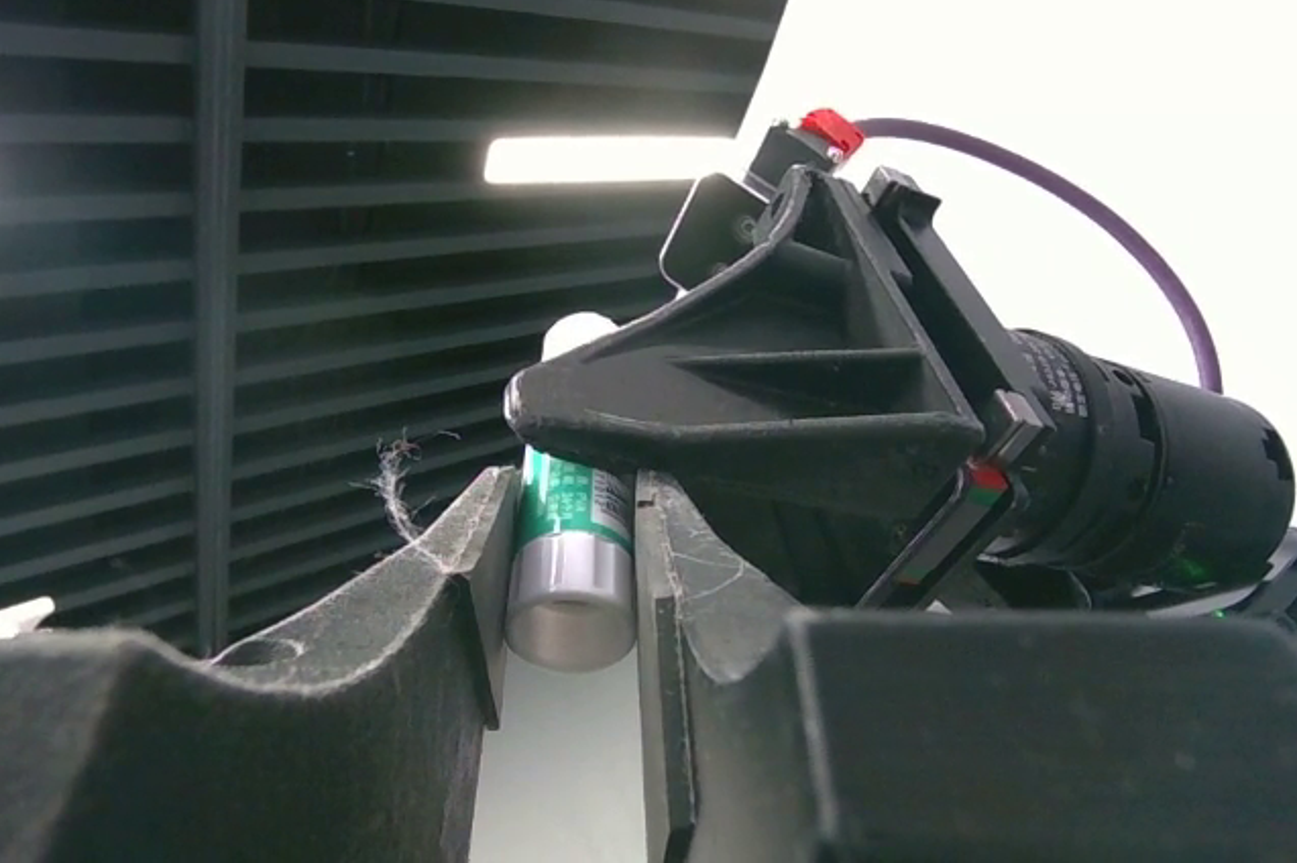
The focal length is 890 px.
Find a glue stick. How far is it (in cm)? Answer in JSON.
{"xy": [573, 593], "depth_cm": 12.4}
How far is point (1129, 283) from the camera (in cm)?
56.7
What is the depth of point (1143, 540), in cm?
21.2
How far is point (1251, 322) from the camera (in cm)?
52.2
